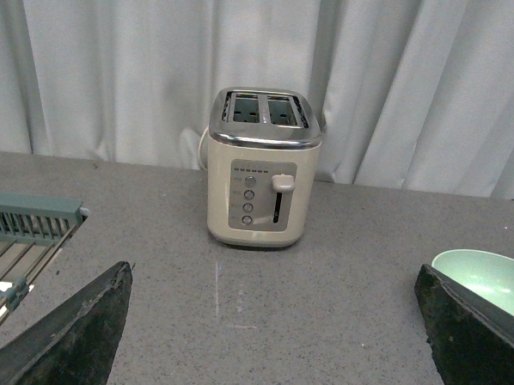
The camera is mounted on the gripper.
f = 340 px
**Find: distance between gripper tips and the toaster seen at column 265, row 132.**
approx 35.2 centimeters

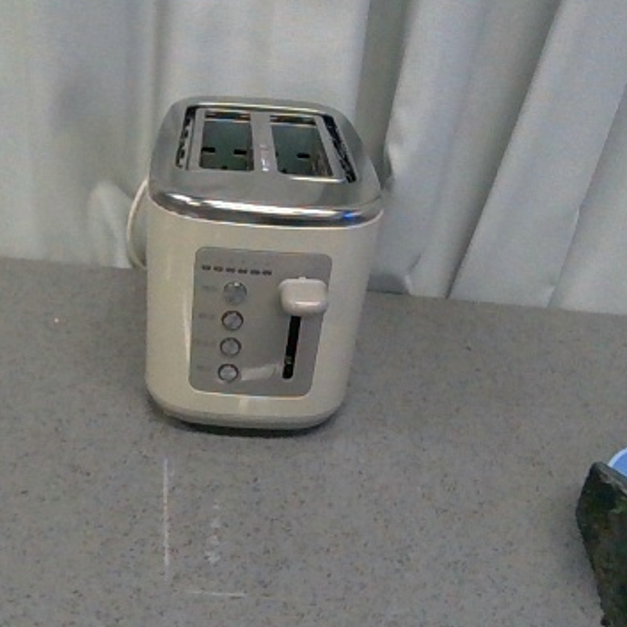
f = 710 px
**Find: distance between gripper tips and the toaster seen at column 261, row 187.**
approx 35.4 centimeters

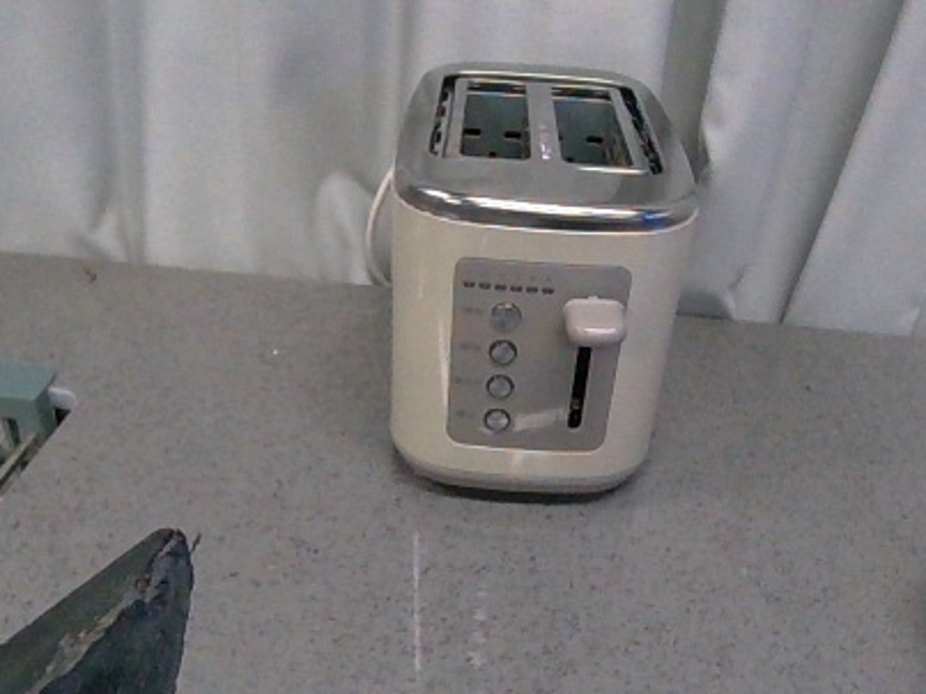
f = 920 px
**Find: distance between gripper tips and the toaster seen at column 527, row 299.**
approx 34.2 centimeters

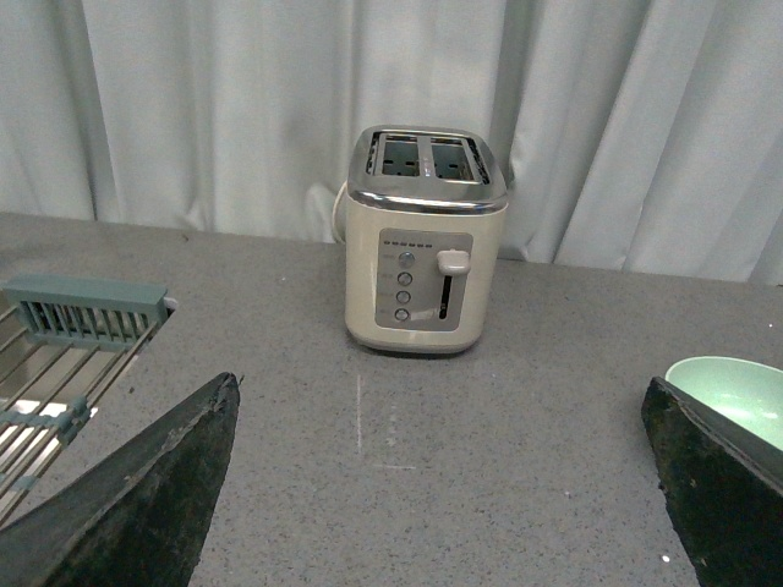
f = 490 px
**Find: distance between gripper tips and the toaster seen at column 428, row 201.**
approx 33.3 centimeters

